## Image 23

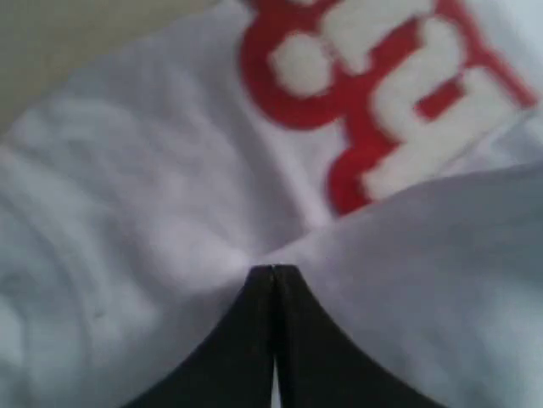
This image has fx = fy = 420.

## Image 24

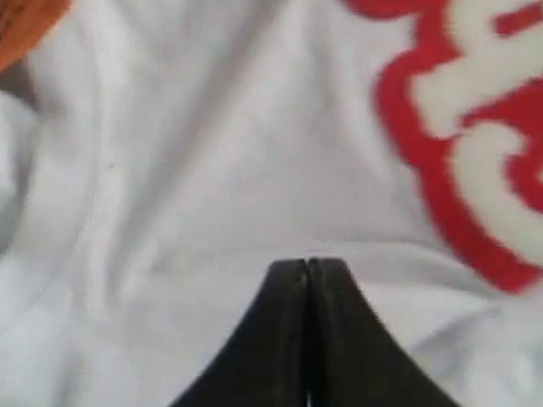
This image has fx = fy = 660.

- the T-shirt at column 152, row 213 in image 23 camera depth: 133 mm.
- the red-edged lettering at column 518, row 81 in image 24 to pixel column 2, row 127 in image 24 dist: 167 mm.
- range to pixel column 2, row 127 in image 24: 208 mm.
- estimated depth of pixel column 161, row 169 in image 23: 137 mm.
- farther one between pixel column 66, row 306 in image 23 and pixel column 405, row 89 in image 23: Pixel column 405, row 89 in image 23.
